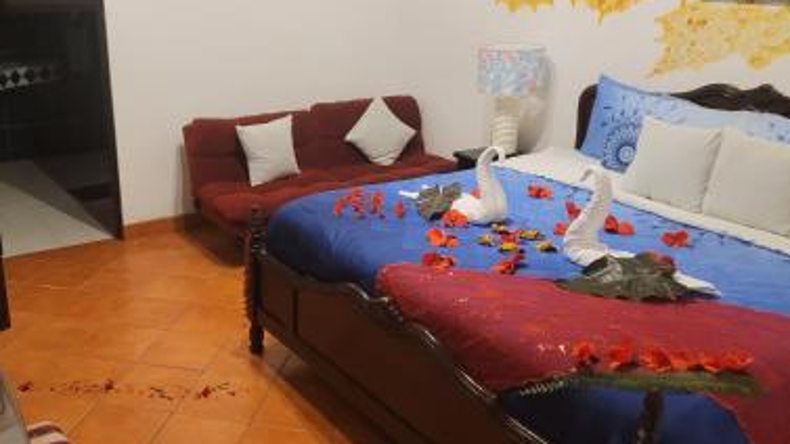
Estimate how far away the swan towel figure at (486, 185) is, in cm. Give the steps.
Edge pixels: (484, 148), (484, 225)
True size: about 28.6 cm
Size in pixels = 225 - 148 = 77 px
Focal length: about 750 px
Depth = focal length * true size / size in pixels = 750 * 28.6 / 77 = 278.6 cm
